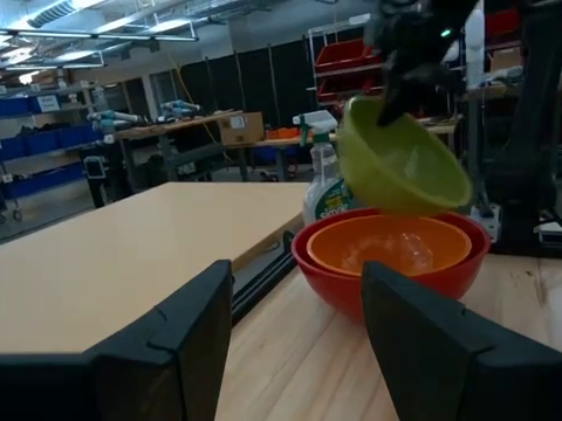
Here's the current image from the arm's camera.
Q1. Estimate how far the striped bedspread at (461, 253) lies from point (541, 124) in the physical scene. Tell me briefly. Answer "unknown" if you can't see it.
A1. unknown

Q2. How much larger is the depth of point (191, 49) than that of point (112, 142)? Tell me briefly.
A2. With point (112, 142) set to zero depth, point (191, 49) sits at 213.1 centimetres.

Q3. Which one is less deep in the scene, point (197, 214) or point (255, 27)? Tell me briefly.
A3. Of the two, point (197, 214) and point (255, 27), the one nearest the camera is point (197, 214).

